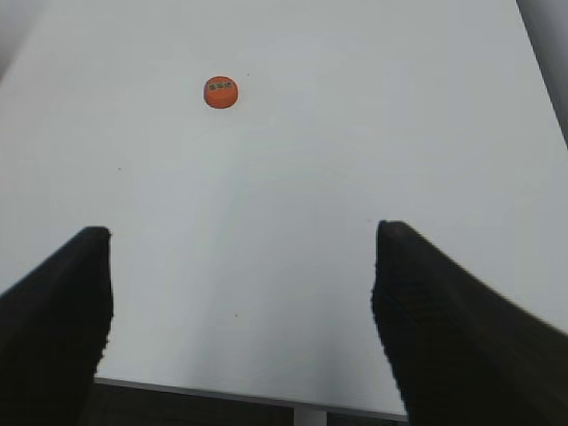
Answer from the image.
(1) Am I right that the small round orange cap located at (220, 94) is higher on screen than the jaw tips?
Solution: Yes
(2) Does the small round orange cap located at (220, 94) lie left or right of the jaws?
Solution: Left
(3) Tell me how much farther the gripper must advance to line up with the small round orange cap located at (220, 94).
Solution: 12 in
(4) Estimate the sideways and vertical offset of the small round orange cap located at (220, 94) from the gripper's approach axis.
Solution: Left 1 in; down 2 in
